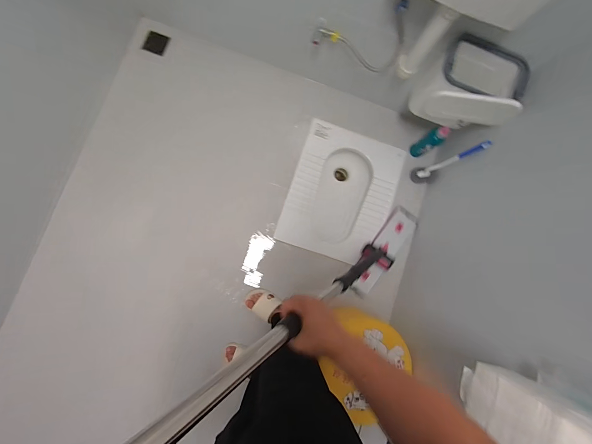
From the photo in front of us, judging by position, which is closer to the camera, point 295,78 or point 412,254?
point 412,254

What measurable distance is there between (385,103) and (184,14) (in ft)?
2.873

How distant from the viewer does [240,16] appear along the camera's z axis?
1174 millimetres

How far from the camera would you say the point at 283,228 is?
3.812 ft

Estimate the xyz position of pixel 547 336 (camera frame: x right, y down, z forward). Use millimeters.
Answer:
(548, 249, 619)

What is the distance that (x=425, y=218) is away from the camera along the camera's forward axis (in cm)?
115.7

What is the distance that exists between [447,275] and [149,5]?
1420 mm

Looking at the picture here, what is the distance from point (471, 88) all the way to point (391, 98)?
0.397 meters

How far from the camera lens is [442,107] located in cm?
91.9

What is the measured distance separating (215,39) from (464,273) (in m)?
1.321

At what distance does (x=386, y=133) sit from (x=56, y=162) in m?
1.259

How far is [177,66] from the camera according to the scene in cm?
120.8

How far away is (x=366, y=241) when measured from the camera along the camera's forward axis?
120.4 centimetres

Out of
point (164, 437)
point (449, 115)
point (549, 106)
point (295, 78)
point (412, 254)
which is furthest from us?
point (295, 78)

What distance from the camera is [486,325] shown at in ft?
2.649

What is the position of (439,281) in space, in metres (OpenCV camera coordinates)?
(0.516, 0.215, 1.020)

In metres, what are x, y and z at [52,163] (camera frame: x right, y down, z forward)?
(-0.747, -0.179, 0.876)

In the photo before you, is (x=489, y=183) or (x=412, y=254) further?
(x=412, y=254)

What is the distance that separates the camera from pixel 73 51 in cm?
86.0

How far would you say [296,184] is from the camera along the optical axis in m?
1.177

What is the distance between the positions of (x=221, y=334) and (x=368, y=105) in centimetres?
117.4

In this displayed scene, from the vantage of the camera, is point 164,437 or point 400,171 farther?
point 400,171

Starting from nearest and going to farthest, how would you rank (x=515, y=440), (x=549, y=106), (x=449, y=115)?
(x=515, y=440), (x=549, y=106), (x=449, y=115)
